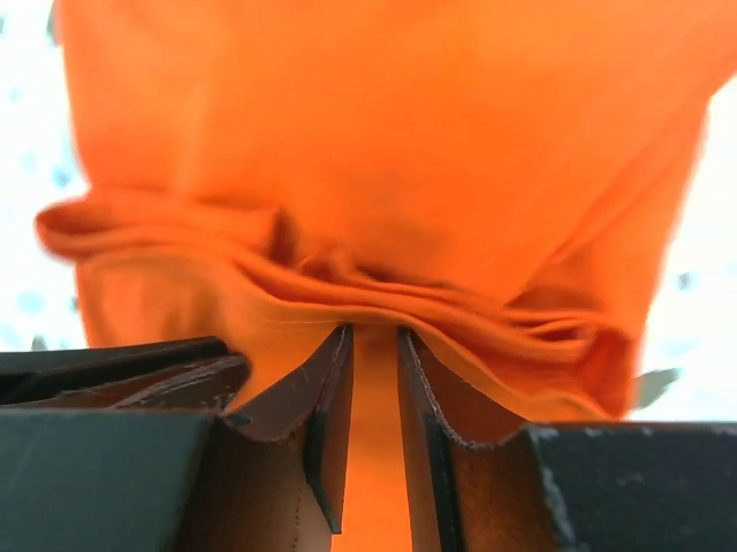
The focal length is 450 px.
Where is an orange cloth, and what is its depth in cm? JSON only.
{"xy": [462, 169], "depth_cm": 13.6}
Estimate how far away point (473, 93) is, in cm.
13.1
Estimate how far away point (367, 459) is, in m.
0.175
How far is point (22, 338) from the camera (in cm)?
23.9
